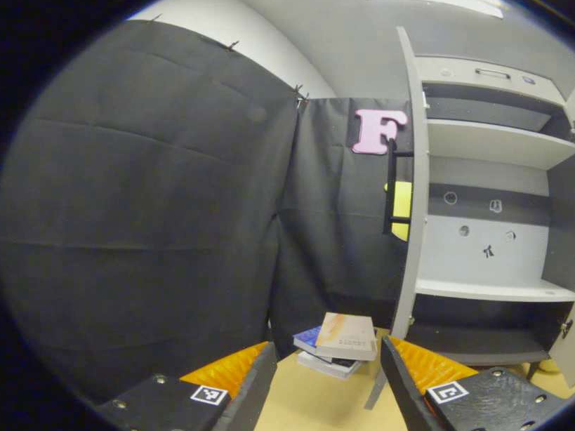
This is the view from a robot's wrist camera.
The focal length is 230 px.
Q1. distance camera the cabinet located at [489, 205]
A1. roughly 0.470 metres

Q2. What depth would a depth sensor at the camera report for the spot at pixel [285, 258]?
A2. roughly 1.119 metres

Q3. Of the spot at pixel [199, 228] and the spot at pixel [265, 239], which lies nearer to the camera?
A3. the spot at pixel [199, 228]

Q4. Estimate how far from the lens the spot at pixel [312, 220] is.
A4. roughly 1.093 metres

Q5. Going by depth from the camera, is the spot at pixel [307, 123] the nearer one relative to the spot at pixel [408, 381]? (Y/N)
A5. N

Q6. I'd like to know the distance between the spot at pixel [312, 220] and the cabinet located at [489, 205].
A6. roughly 0.788 metres

